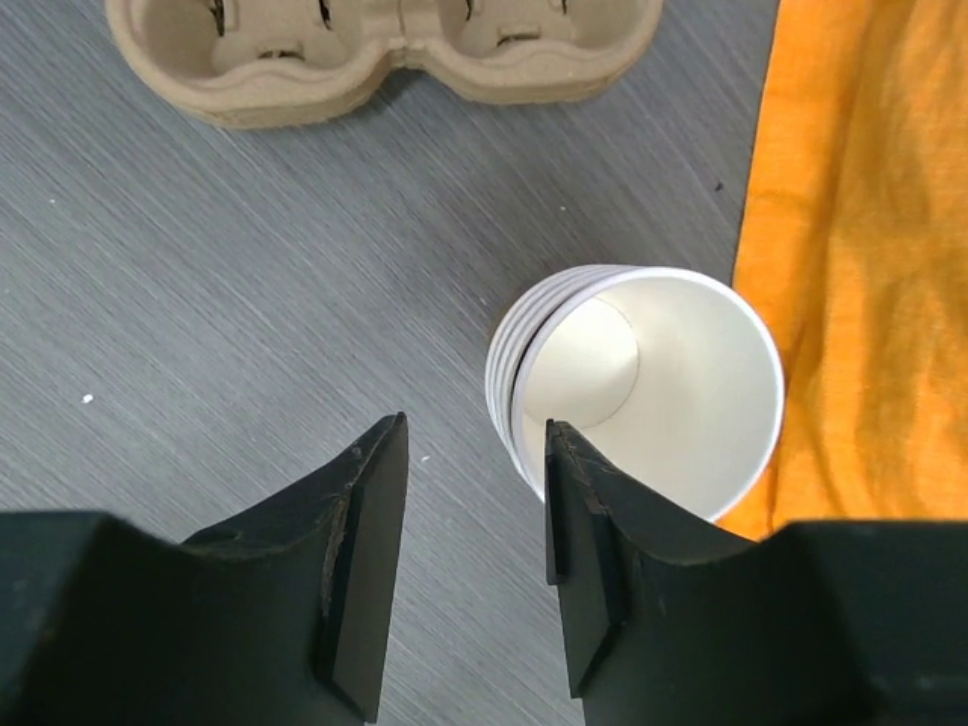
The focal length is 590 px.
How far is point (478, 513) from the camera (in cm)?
33.6
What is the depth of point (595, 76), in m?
0.239
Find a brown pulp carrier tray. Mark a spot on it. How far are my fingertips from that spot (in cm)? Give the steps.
Where the fingertips would meet: pixel (475, 433), depth ≈ 14.9 cm
Brown pulp carrier tray: pixel (478, 44), depth ≈ 26.7 cm
Ahead = object depth − fingertip depth = 26.7 − 14.9 = 11.8 cm
Right of the fingertips ≈ -0.1 cm
Down from the fingertips ≈ -16.2 cm
Total distance = √(ahead² + right² + down²) = √(11.8² + (-0.1)² + (-16.2)²) = 20.0 cm
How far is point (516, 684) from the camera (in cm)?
36.0
